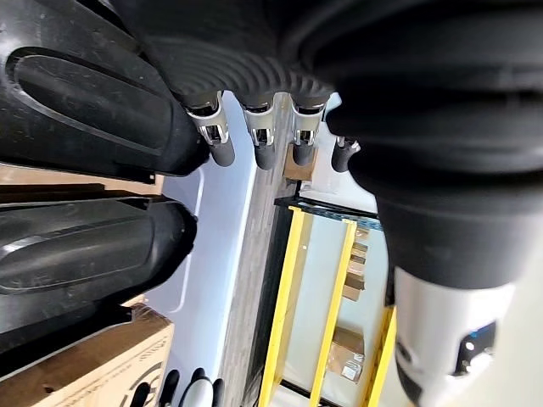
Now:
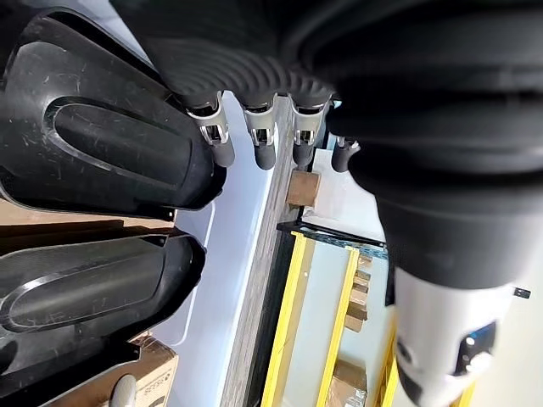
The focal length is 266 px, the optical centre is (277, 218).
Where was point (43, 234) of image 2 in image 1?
[17, 194]
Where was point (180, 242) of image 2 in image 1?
[168, 209]
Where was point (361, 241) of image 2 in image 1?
[359, 214]
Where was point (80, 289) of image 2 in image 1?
[64, 253]
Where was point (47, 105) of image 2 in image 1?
[6, 56]
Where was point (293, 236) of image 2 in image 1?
[291, 211]
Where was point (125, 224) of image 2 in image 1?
[107, 187]
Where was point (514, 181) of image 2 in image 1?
on the gripper
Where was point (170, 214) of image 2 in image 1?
[152, 176]
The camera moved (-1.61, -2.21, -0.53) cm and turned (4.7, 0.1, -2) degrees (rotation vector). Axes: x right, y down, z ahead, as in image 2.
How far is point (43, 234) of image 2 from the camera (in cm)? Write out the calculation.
In image 1: (17, 194)
Lens distortion: small
Corrected for the turn = (17, 194) rotated by (-4.7, -0.1, 2) degrees = (18, 207)
Shift in y = 207 - 234 = -27 px
Pixels from centre = 207 - 218 = -11 px
Depth = (focal length * move down - pixels from centre * move ahead) / shift = (266 * (-2.21) - (-11) * (-0.53)) / (-27) = (-587.86 - 5.83) / (-27) = -593.69 / (-27) = 22.0 cm
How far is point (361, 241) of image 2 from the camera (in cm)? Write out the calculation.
In image 1: (359, 214)
Lens distortion: small
Corrected for the turn = (359, 214) rotated by (-4.7, -0.1, 2) degrees = (358, 239)
Shift in x = 358 - 361 = -3 px, too small to triangulate
Estimated depth: about 126.2 cm
